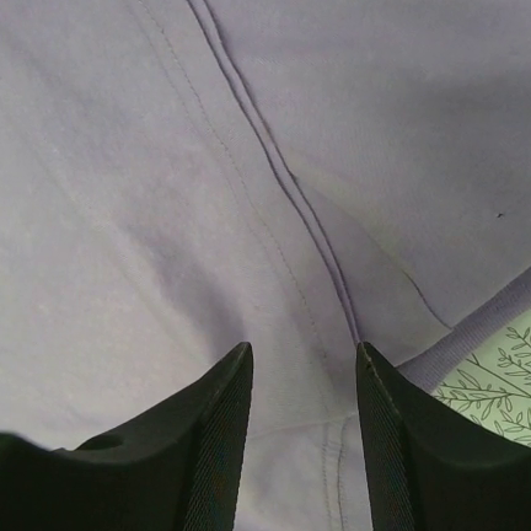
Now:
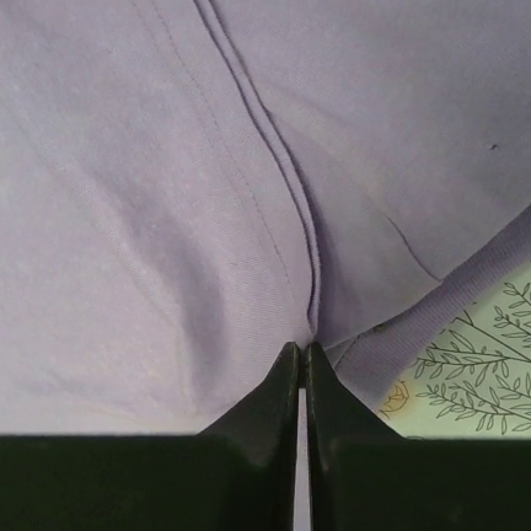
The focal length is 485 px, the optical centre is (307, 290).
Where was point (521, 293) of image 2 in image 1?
[522, 336]
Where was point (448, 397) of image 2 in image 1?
hidden
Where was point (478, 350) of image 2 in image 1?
[484, 388]
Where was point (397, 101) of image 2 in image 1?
[412, 172]
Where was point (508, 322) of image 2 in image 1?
[510, 362]
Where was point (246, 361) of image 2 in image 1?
[266, 399]
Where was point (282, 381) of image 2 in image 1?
on the gripper
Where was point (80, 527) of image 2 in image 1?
on the gripper
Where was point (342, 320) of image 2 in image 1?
hidden
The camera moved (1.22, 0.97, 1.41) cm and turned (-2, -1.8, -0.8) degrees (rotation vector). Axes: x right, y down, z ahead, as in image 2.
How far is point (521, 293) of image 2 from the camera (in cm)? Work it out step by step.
Same point in image 1: (522, 336)
Lens distortion: small
With the camera's turn undone = (522, 336) rotated by (2, 1.8, 0.8) degrees = (539, 323)
Shift in y = 323 - 293 = 30 px
Pixels from centre = 323 - 290 = 33 px
Depth = (focal length * move down - pixels from centre * move ahead) / shift = (485 * 0.97 - 33 * 1.41) / 30 = (470.45 - 46.53) / 30 = 423.92 / 30 = 14.1 cm
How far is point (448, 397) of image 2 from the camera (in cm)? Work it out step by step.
Same point in image 1: hidden, so can't triangulate
Estimated depth: about 16.1 cm
